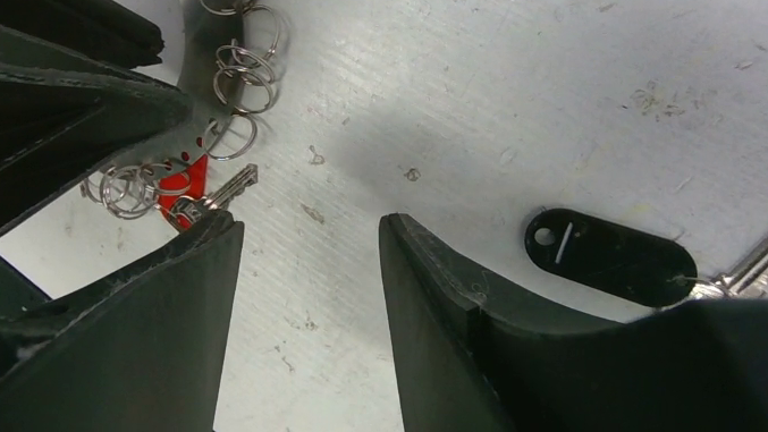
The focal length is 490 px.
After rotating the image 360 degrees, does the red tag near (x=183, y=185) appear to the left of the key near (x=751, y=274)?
yes
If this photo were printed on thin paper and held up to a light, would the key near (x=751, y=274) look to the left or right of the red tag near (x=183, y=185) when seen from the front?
right
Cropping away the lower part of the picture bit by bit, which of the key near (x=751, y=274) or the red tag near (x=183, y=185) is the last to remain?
the red tag
